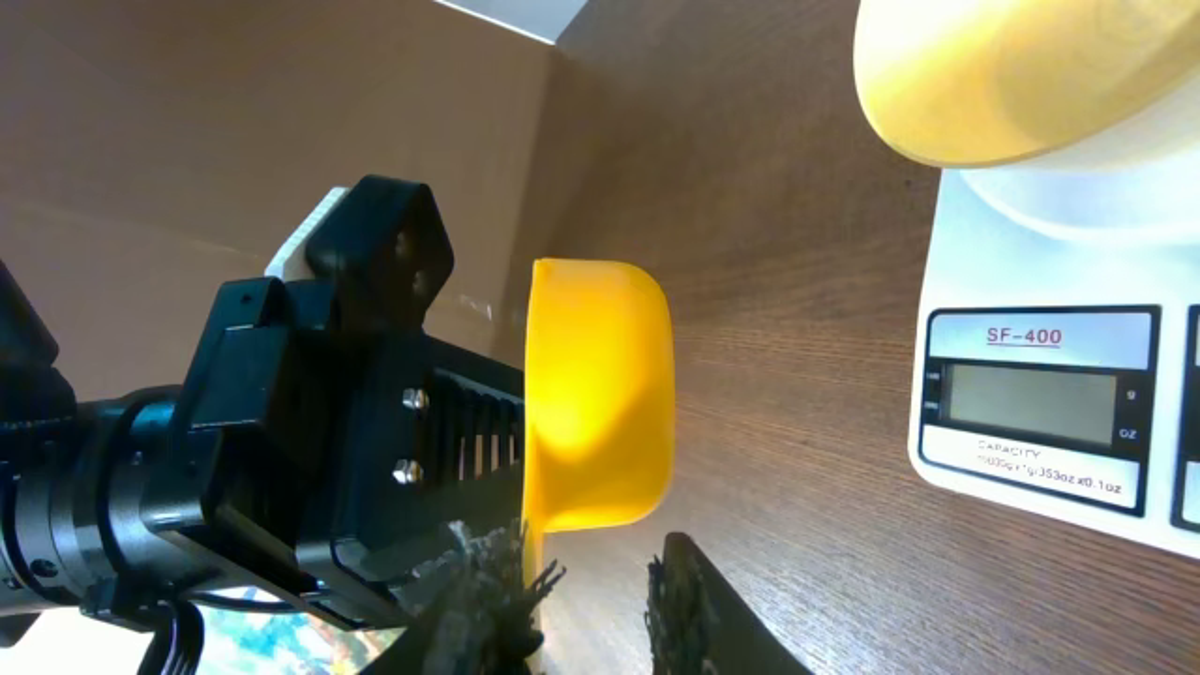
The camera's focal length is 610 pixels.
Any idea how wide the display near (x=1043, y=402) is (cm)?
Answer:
1.8 centimeters
